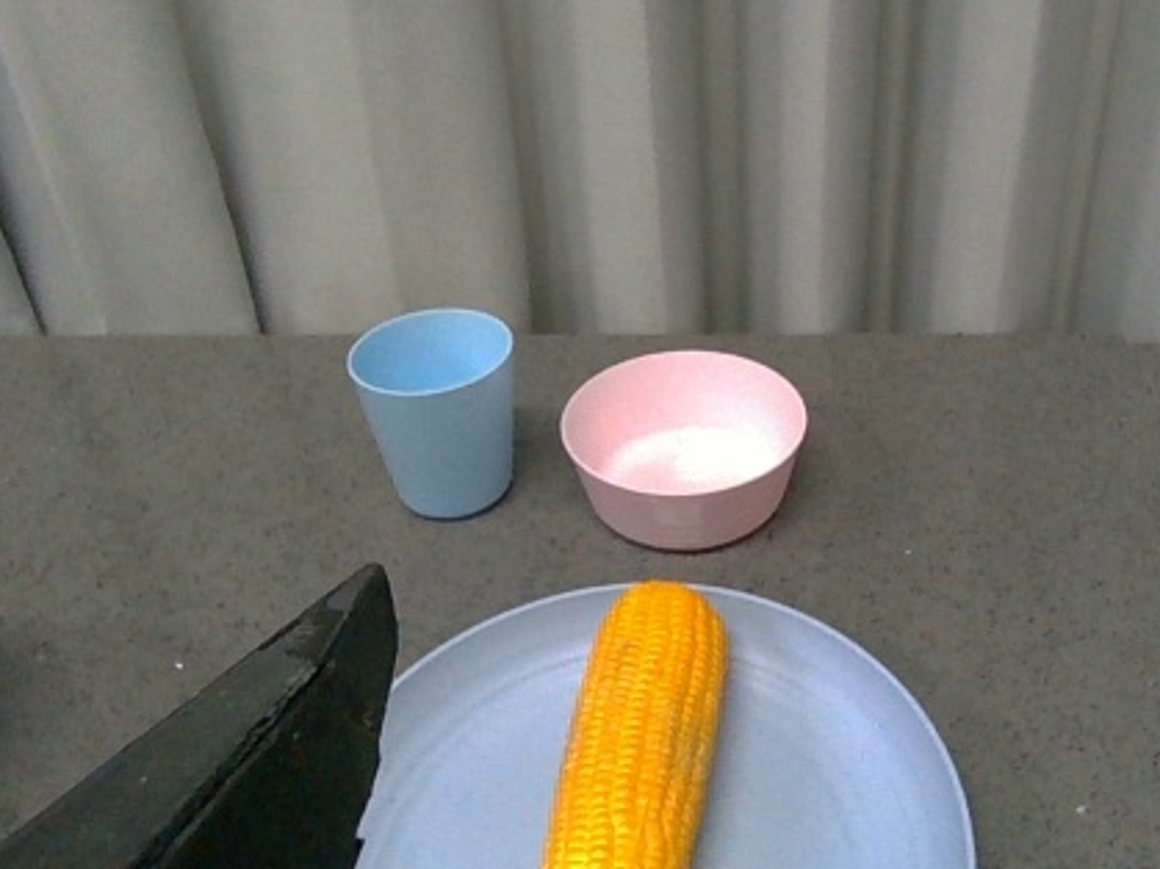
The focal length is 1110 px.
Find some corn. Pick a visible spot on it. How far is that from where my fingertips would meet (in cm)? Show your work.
Where the fingertips would meet: at (824, 593), depth ≈ 10.0 cm
Corn: at (635, 773), depth ≈ 35.8 cm
Forward = object depth - fingertip depth = 35.8 - 10.0 = 25.8 cm
Right of the fingertips ≈ -4.1 cm
Down from the fingertips ≈ 11.7 cm
Straight-line distance = √(forward² + right² + down²) = √(25.8² + (-4.1)² + 11.7²) = 28.6 cm
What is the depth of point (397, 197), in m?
0.652
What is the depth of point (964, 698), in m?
0.446
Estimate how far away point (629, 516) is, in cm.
51.4
